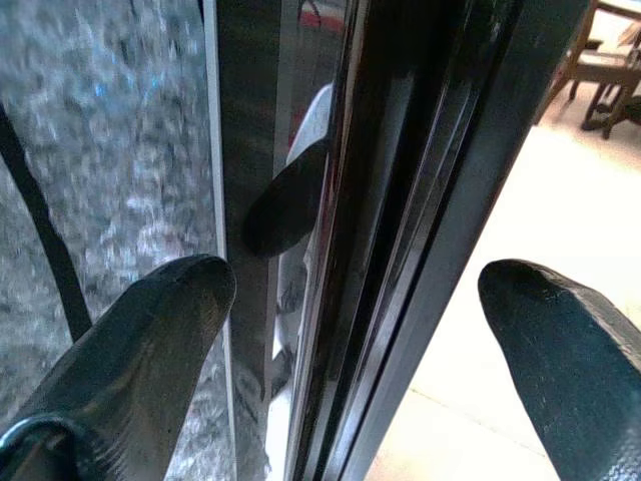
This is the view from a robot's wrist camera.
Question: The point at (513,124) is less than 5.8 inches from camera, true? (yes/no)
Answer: yes

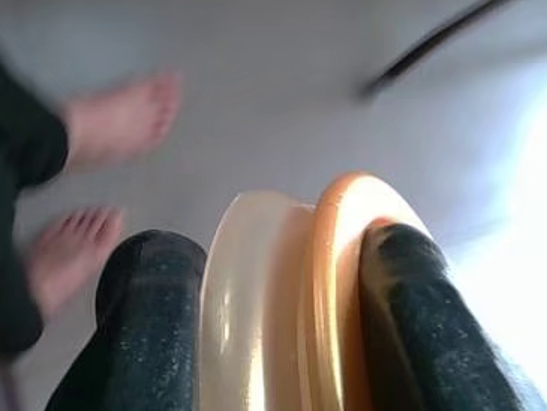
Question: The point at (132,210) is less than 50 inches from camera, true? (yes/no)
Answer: yes

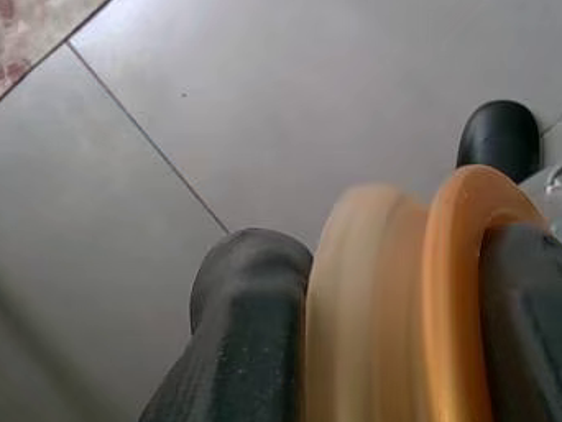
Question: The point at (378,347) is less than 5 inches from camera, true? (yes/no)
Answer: yes

